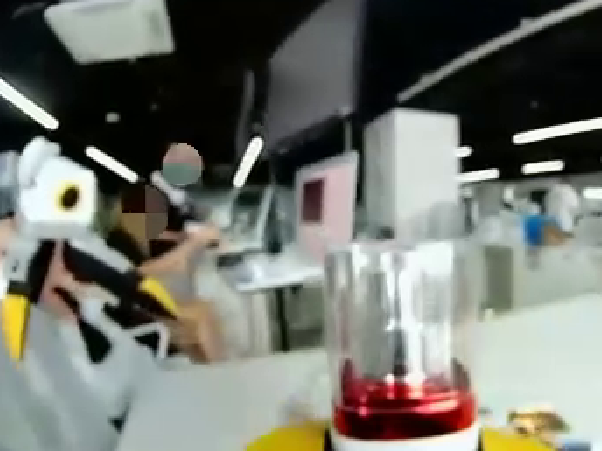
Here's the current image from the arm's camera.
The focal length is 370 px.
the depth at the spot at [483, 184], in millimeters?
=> 5254 mm
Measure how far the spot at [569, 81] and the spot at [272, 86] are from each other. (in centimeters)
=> 384.8 cm
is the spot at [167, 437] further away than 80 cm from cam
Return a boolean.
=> false
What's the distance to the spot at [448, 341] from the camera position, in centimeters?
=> 8.0 cm
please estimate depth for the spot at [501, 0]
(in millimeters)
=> 2292 mm
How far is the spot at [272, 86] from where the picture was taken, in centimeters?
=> 115.2 cm
